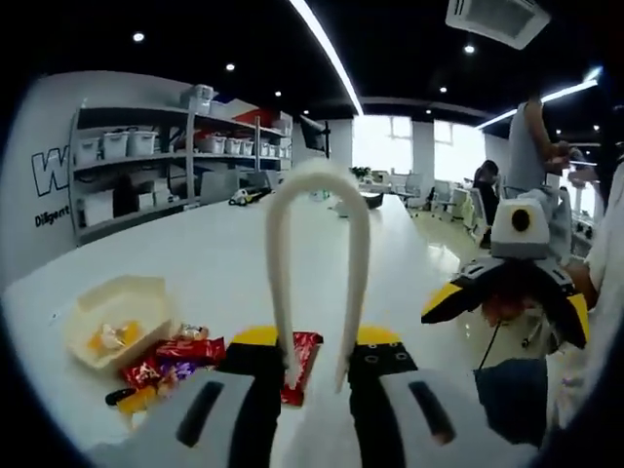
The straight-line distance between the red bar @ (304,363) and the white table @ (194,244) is 19 inches.
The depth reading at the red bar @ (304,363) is 6 inches.
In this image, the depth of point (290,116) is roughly 183 inches.
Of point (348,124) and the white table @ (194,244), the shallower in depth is the white table @ (194,244).
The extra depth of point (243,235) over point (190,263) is 7 inches.
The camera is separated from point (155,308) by 8 inches.
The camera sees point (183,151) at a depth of 72 inches.
